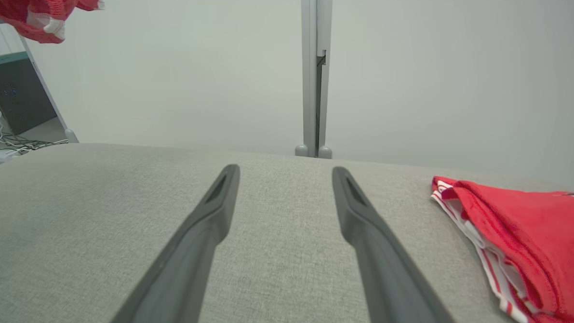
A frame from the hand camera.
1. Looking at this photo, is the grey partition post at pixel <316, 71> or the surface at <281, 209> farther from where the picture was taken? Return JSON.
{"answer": "grey partition post at pixel <316, 71>"}
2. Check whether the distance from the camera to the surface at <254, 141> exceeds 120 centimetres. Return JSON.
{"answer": false}
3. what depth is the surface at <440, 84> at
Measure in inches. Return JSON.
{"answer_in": 20.7}
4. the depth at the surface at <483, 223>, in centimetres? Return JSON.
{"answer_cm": 21.6}
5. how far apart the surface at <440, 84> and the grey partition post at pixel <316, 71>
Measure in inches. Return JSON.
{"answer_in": 11.4}
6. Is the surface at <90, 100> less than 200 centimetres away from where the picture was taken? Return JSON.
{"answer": true}
